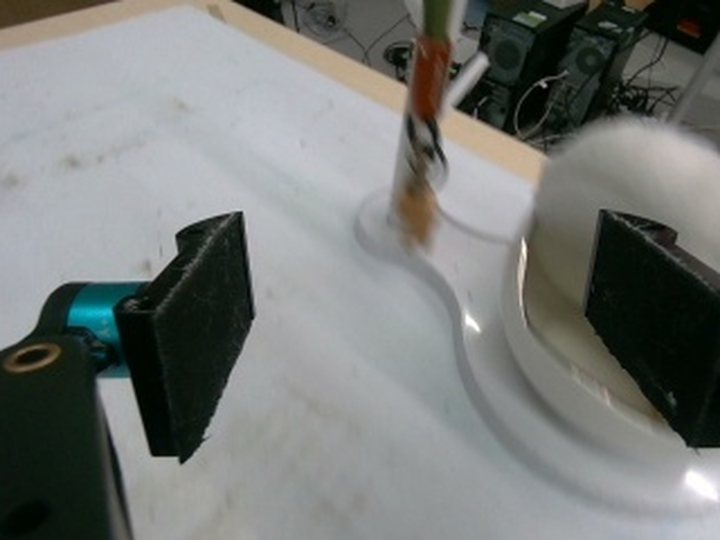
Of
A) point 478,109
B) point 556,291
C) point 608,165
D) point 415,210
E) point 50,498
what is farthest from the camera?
point 478,109

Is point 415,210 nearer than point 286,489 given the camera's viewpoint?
No

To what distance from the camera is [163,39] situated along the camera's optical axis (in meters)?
0.486

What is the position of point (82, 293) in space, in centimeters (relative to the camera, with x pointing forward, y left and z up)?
(8.5, 4.7, -0.4)

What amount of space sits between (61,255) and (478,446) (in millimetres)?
257

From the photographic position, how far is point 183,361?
0.265 ft

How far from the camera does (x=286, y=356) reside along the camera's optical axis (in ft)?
0.846

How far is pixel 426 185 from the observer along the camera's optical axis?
0.279m

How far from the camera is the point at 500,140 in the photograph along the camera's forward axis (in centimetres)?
43.2

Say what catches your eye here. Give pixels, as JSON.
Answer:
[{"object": "white egg-shaped cup", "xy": [651, 178]}]

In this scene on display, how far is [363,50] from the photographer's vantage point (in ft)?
6.889

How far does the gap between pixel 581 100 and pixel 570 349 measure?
5.346 ft

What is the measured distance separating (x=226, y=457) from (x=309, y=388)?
0.050 meters

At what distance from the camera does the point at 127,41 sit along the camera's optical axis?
478mm

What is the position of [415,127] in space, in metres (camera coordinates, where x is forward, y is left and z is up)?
(0.255, -0.029, 0.075)

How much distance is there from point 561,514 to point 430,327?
0.111m

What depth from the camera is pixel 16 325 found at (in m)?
0.260

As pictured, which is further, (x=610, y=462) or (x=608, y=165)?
(x=610, y=462)
